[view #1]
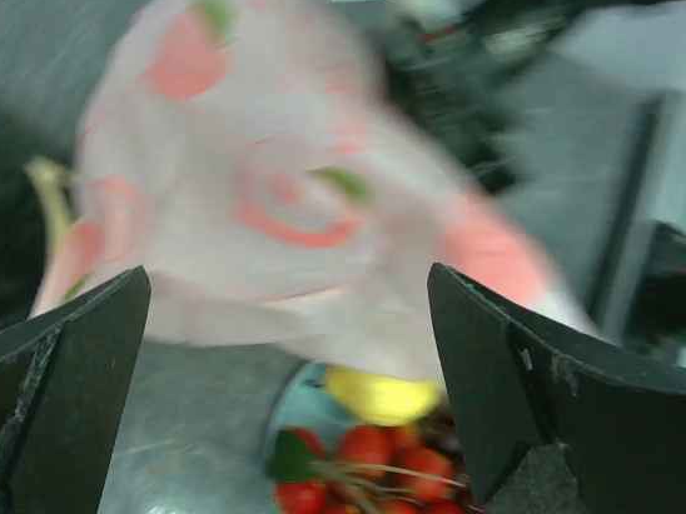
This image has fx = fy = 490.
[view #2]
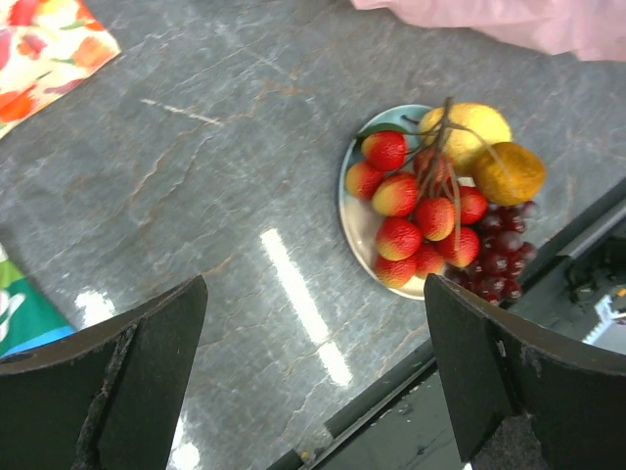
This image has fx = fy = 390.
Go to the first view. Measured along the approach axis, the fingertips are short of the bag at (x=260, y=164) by 5.3 inches.
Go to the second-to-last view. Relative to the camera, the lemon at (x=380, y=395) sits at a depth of 14.9 inches.
